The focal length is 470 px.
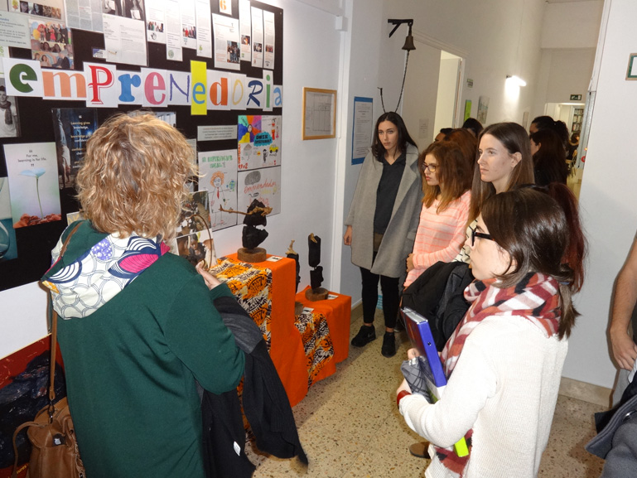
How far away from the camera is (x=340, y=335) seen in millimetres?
3132

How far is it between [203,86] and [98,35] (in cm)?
58

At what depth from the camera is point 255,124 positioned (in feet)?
8.62

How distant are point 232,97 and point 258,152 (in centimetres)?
35

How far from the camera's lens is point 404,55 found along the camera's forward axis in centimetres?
426

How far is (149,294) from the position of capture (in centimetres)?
104

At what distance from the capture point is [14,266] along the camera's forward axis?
160 centimetres

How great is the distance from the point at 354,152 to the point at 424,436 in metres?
2.69

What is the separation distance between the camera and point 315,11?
2985mm

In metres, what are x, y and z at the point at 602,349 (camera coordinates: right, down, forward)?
(1.68, 0.65, 2.81)

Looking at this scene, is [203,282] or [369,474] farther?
[369,474]

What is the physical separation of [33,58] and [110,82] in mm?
303

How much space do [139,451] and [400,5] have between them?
395cm

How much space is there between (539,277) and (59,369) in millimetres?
1595

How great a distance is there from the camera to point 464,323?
4.04 feet

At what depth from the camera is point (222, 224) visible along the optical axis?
2.52 meters

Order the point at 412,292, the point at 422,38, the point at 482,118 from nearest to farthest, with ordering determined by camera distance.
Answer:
the point at 412,292, the point at 422,38, the point at 482,118

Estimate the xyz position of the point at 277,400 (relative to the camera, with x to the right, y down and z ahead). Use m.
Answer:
(-0.11, 0.45, 1.31)

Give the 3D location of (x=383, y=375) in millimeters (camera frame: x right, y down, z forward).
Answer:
(421, 880, 3063)

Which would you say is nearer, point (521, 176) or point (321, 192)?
point (521, 176)

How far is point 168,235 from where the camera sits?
1159 mm

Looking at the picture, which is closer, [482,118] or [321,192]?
[321,192]

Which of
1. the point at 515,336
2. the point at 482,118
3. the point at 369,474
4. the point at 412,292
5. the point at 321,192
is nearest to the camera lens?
the point at 515,336
